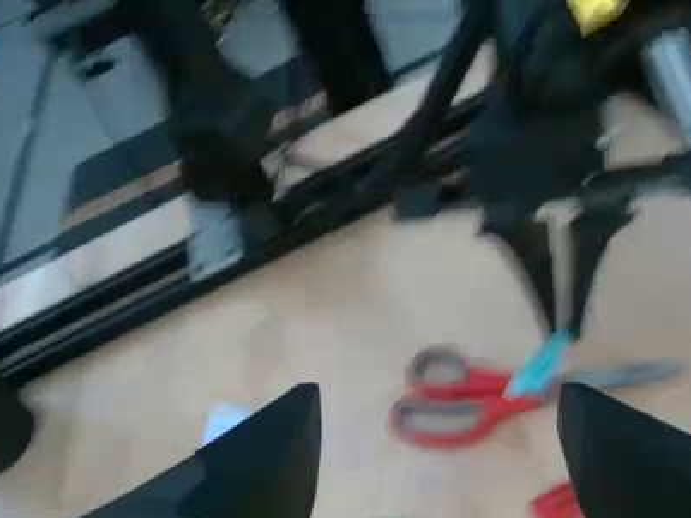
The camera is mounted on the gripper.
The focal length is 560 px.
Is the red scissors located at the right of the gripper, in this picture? Yes.
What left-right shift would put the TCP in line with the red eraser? 8.4 cm to the right.
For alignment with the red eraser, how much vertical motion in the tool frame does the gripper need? That's 16.1 cm down, gripper frame.
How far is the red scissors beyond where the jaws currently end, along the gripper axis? Approximately 23.7 cm.
